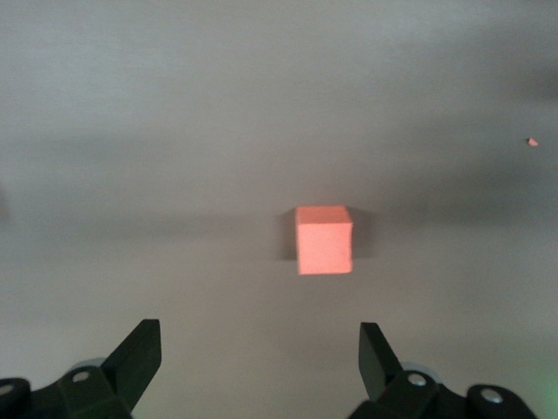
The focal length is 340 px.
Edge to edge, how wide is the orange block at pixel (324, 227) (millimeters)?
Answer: It measures about 60 mm.
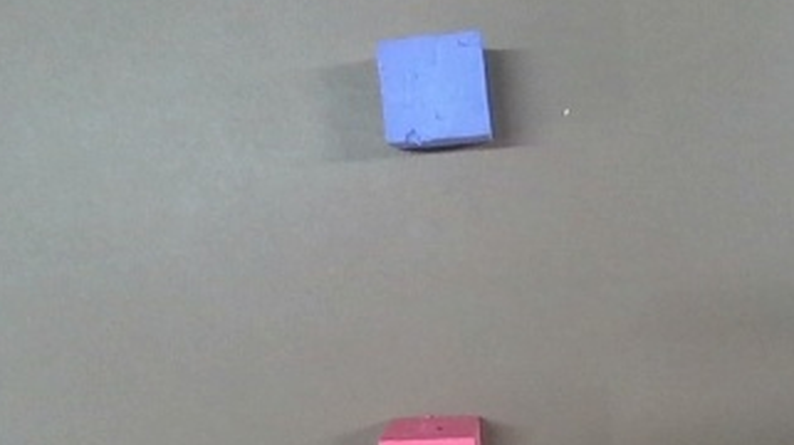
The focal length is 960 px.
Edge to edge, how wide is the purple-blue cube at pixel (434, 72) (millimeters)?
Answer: It measures about 61 mm.
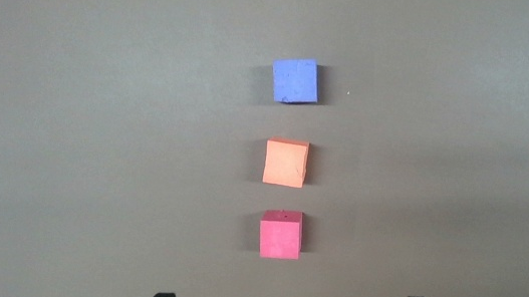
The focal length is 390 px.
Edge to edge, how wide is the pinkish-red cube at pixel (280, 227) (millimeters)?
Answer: It measures about 63 mm.
